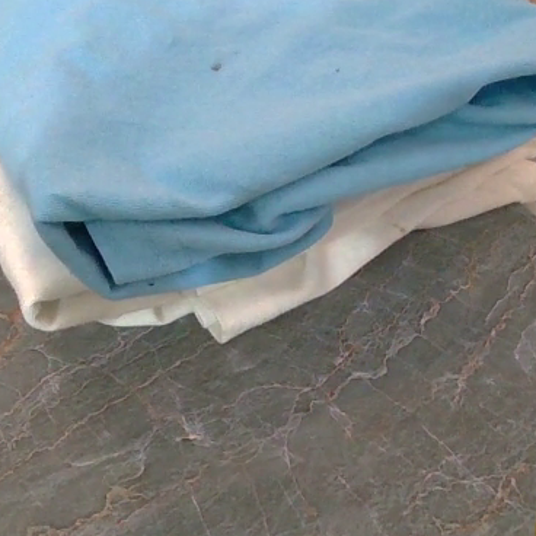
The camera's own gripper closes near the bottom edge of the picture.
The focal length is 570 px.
**Question:** how far do the fingers have to go forward to get to the cream-white folded t-shirts at (363, 251)
Measure in mm.
**Answer:** 134 mm

**Question:** Align with the cream-white folded t-shirts at (363, 251): left or right?
**Answer:** right

**Question:** How far does the arm still need to advance before the fingertips are even with the sky-blue folded t-shirt at (246, 98)? Measure in mm.
**Answer:** 111 mm

**Question:** How far to the left or right of where the gripper is pointing is the sky-blue folded t-shirt at (246, 98)? Measure in mm.
**Answer:** left by 2 mm

